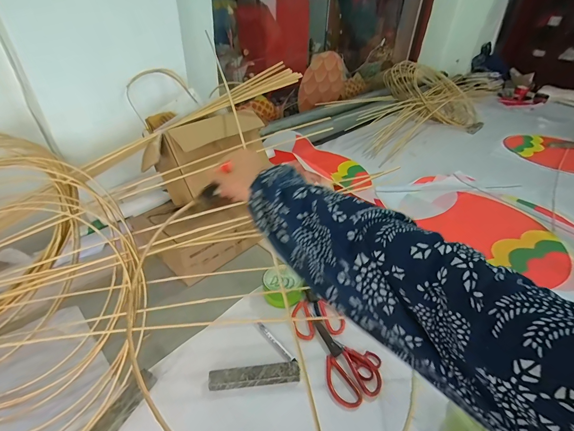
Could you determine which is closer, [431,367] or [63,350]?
[431,367]

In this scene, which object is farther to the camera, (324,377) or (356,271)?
(324,377)

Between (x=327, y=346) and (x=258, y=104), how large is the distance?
1.488 meters

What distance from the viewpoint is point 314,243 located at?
0.328 meters

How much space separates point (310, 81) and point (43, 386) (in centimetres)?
196.3

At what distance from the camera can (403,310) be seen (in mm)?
279

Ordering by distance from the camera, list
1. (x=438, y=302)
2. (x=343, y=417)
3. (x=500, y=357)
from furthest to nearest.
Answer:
(x=343, y=417)
(x=438, y=302)
(x=500, y=357)

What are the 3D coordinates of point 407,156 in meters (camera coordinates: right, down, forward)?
(0.544, -0.266, 1.359)

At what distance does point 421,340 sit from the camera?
0.902 feet

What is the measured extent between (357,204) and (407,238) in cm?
6.4

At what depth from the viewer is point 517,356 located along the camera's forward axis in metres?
0.204

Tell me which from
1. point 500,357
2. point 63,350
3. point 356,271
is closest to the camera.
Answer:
point 500,357

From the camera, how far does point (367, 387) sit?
59.5 cm

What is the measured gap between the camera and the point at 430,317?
25.6cm

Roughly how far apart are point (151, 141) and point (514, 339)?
0.831 m

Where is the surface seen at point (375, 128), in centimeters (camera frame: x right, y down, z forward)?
(41.0, -40.3, 139.7)

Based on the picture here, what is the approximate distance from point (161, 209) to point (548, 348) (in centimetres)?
77.8

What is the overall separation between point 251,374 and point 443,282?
0.477m

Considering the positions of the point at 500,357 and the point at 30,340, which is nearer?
the point at 500,357

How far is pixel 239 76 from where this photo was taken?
201.6cm

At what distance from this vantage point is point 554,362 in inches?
7.41

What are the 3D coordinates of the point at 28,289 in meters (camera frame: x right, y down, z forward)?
(-0.526, 0.150, 0.609)

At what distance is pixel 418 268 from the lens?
0.868 feet
